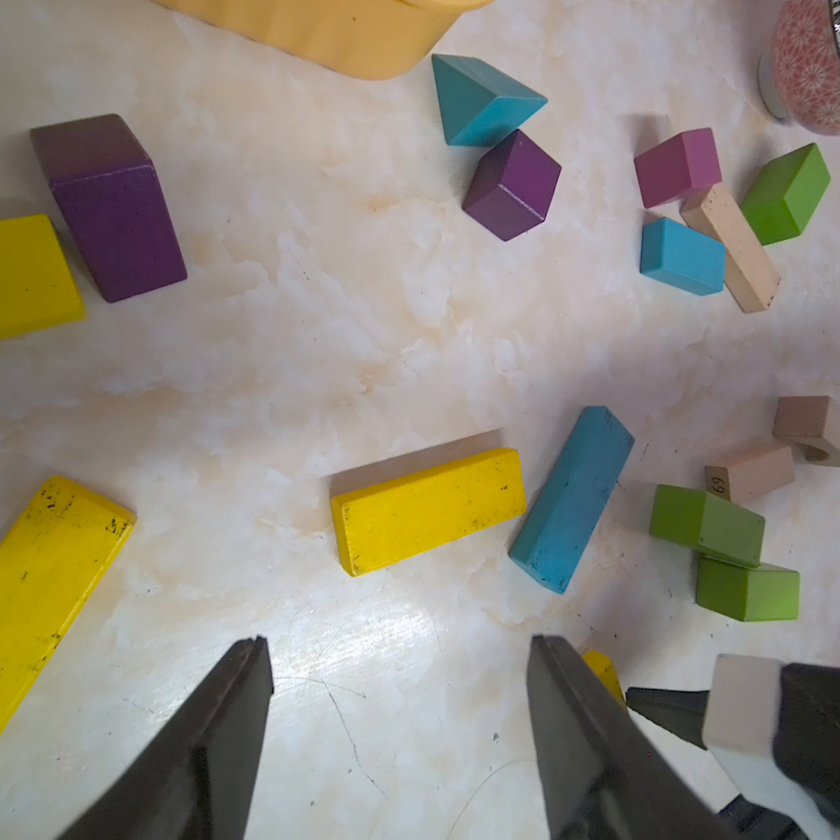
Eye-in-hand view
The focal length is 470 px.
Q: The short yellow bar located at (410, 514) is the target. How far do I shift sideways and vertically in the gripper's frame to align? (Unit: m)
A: right: 0.007 m, then down: 0.041 m
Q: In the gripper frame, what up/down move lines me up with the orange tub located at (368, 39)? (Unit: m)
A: up: 0.122 m
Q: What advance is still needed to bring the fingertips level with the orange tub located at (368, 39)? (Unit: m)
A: 0.152 m
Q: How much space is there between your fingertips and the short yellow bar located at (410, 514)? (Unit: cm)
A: 10.3 cm
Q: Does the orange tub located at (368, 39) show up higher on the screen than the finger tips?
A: yes
